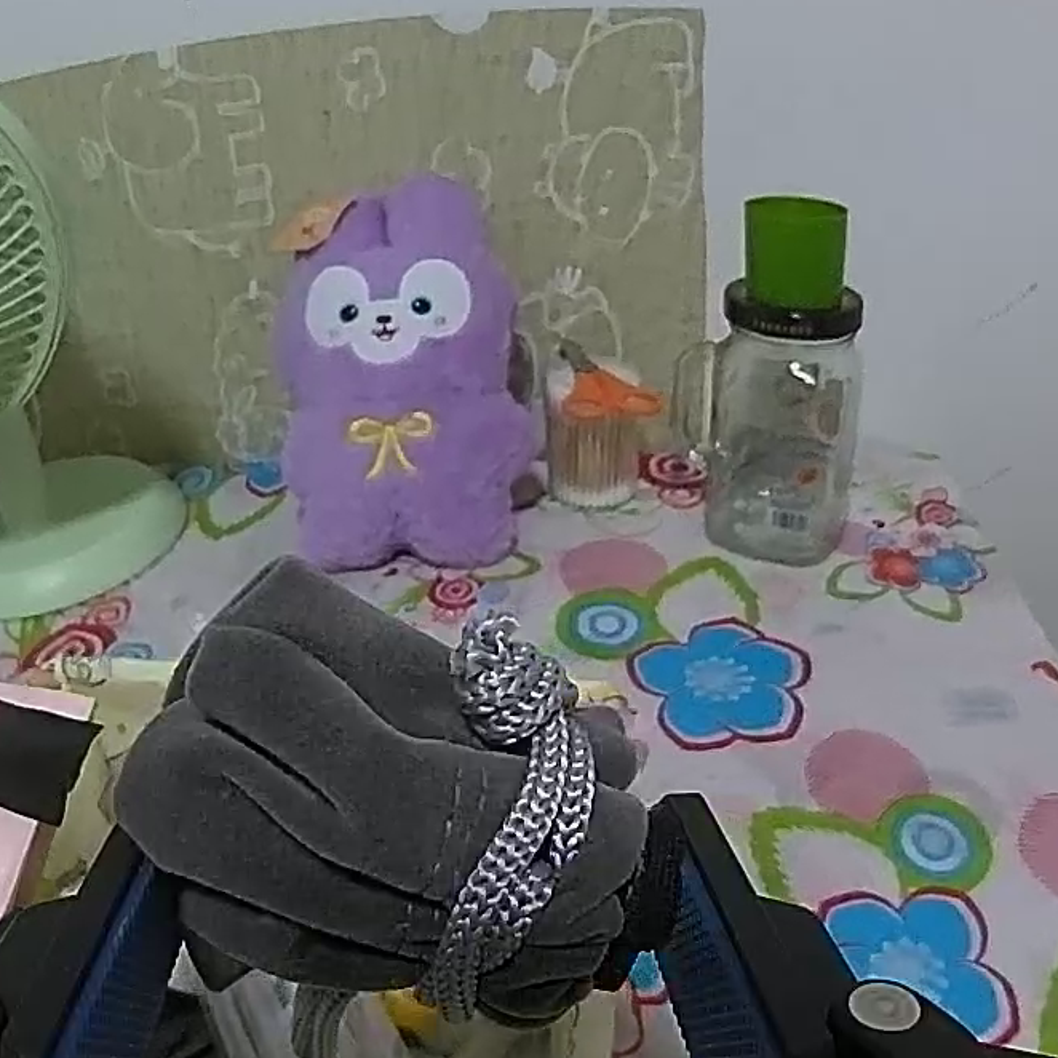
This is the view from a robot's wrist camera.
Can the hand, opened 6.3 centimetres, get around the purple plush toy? No.
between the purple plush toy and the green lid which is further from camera The purple plush toy.
